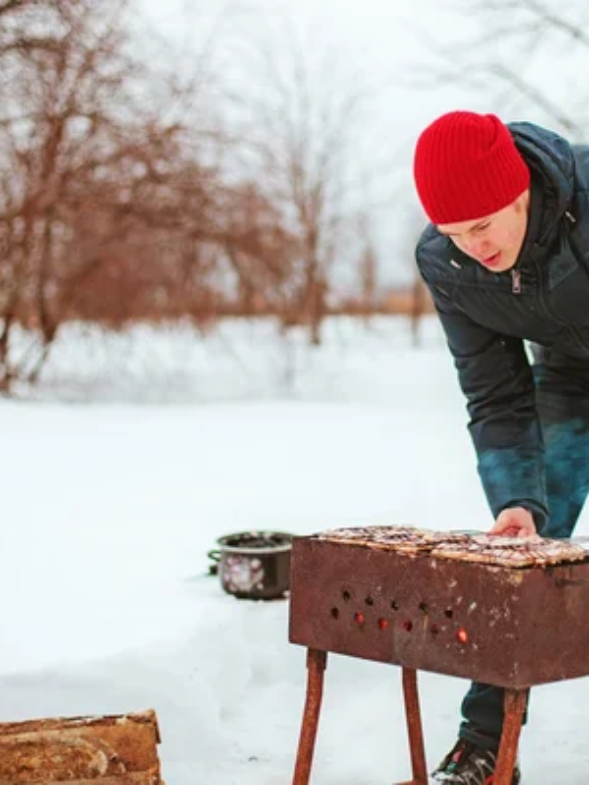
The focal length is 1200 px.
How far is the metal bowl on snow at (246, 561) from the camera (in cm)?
473.0
